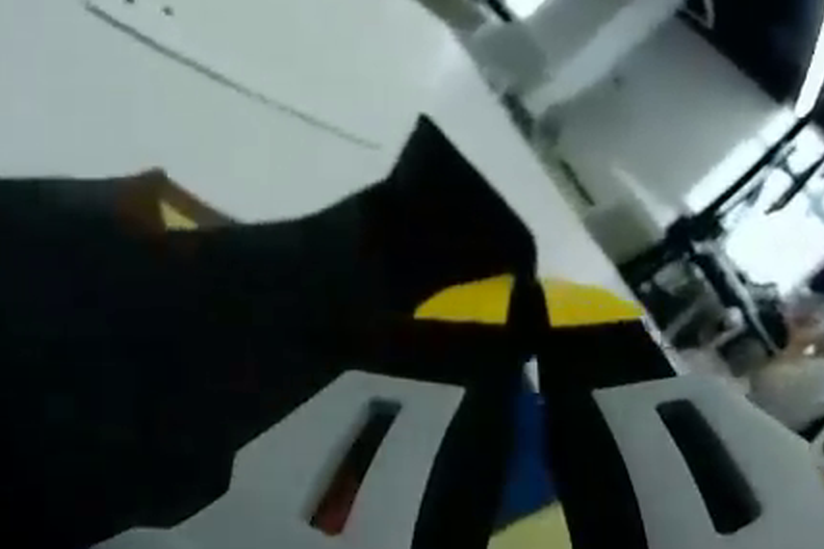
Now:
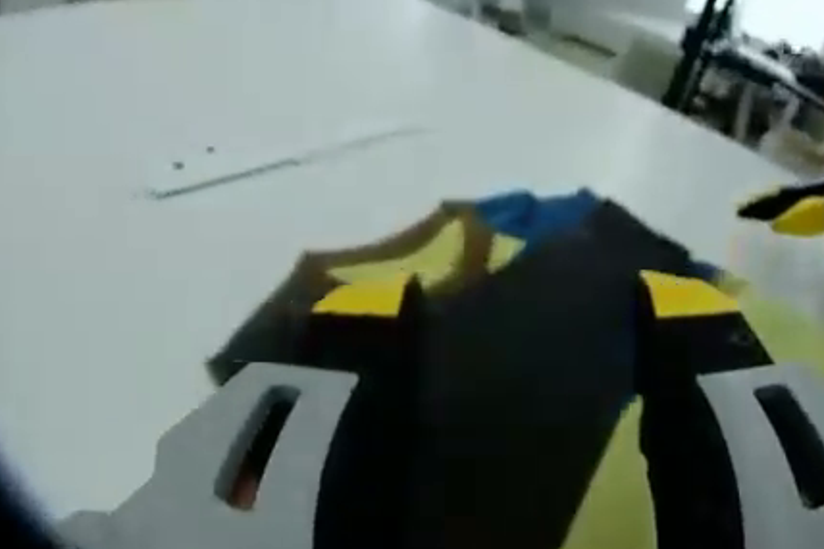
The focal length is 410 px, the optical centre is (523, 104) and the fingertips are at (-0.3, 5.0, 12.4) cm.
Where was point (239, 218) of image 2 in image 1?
[131, 89]
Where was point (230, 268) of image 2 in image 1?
[79, 122]
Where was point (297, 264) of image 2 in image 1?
[140, 176]
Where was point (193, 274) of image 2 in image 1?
[45, 96]
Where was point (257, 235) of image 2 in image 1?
[130, 117]
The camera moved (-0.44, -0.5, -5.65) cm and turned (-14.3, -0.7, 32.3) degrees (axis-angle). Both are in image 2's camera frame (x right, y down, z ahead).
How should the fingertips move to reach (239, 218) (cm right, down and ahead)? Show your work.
Match in image 1: (131, 89)
Lens distortion: too large to triangulate
Depth by eye ≈ 21.0 cm
Right of the camera ≈ -18.3 cm
Down from the camera ≈ 7.3 cm
From the fingertips = (right, down, depth) - fingertips = (-18.3, 7.3, 21.0) - (-0.3, 5.0, 12.4) = (-18.0, 2.3, 8.6) cm
Is that point where the fingertips would close? no
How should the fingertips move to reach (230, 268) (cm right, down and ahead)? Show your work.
Match in image 1: (79, 122)
Lens distortion: too large to triangulate
Depth by eye ≈ 17.4 cm
Right of the camera ≈ -16.6 cm
Down from the camera ≈ 9.3 cm
From the fingertips = (right, down, depth) - fingertips = (-16.6, 9.3, 17.4) - (-0.3, 5.0, 12.4) = (-16.3, 4.3, 5.0) cm
Is that point where the fingertips would close? no
